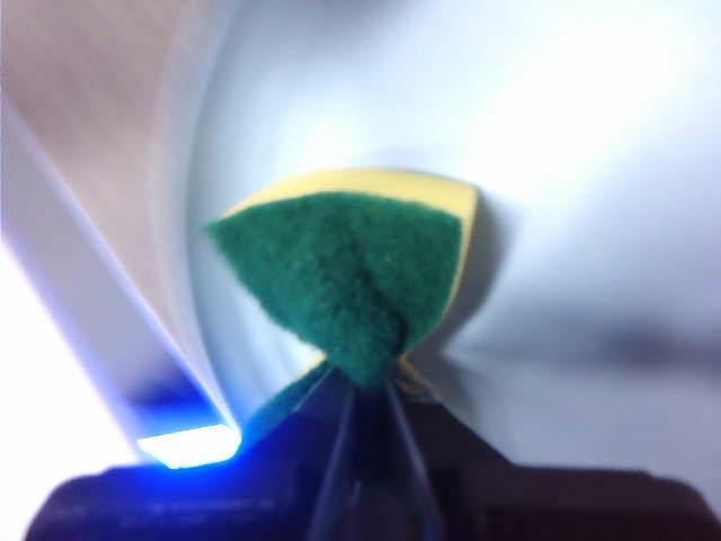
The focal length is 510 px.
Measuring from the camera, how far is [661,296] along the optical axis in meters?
0.16

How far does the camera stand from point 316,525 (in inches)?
2.78

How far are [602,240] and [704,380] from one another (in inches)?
2.17

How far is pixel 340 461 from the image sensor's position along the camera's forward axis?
9.1 centimetres

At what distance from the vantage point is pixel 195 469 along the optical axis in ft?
0.19

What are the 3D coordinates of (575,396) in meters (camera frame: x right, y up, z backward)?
(0.072, -0.045, -0.179)

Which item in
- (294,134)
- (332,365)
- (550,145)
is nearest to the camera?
(332,365)

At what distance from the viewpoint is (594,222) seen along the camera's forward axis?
164 mm

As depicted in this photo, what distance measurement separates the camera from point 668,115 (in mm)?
147

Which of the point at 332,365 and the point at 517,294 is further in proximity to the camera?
the point at 517,294

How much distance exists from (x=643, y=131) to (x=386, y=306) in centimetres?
9.4

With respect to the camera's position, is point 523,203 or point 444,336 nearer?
point 523,203

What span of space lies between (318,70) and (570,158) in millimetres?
88

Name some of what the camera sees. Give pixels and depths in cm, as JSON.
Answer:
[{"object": "sponge", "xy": [348, 277], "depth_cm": 12.6}]

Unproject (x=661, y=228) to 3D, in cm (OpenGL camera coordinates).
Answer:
(9.1, 1.3, -15.8)

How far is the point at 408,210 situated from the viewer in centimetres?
13.5

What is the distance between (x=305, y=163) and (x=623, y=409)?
0.14m

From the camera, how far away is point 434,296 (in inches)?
5.33
